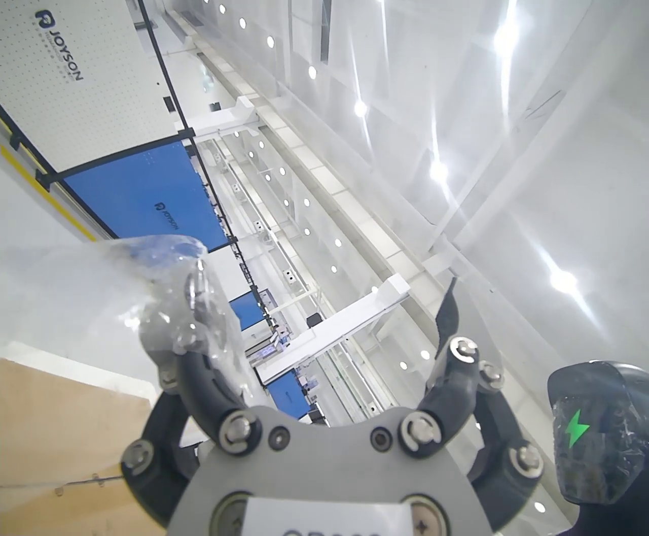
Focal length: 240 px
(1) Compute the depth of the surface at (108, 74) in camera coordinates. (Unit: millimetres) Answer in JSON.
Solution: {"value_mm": 1383}
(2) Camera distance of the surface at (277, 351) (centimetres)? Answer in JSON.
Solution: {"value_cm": 646.2}
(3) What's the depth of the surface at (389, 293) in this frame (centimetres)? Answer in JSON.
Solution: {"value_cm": 589.1}
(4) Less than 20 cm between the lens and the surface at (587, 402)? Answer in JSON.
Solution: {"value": false}
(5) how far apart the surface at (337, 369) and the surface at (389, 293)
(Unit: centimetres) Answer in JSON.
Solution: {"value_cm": 303.5}
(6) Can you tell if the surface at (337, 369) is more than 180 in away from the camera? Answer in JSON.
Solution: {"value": true}
